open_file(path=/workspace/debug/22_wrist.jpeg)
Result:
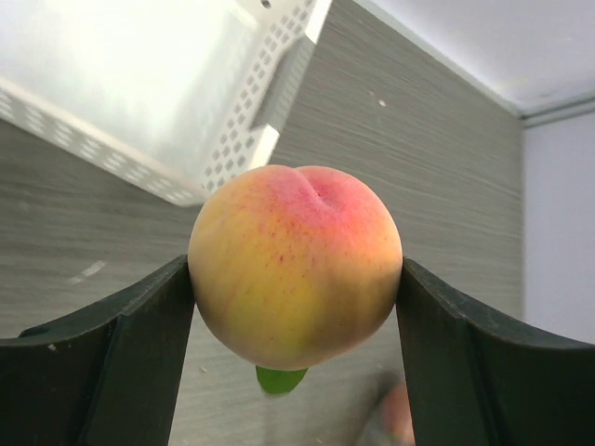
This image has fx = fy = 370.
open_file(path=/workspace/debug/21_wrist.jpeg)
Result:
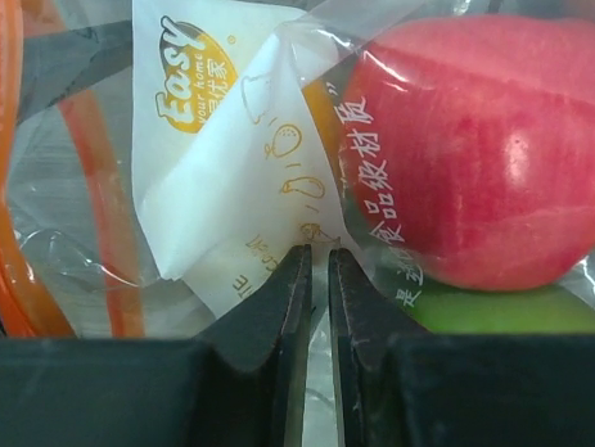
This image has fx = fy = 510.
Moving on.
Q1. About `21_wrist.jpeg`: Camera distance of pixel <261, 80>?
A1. Roughly 11.5 centimetres.

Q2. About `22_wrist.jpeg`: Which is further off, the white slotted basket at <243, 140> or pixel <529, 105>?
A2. I think pixel <529, 105>.

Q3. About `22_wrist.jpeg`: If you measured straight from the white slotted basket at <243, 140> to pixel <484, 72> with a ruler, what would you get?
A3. approx 51.4 centimetres

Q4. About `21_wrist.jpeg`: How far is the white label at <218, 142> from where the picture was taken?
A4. About 12.3 centimetres from the camera.

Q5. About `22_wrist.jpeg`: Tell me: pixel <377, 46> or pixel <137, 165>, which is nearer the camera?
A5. Going with pixel <137, 165>.

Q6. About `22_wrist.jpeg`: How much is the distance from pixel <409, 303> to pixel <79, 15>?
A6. Around 28.2 centimetres, point to point.

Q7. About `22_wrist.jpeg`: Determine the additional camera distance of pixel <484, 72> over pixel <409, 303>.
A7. Depth difference is 46.3 centimetres.

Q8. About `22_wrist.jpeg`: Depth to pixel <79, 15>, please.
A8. It's 24.8 centimetres away.

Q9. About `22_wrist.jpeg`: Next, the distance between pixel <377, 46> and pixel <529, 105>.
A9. It comes to 42.3 centimetres.

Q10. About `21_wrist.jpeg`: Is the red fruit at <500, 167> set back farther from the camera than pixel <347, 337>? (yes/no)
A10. yes

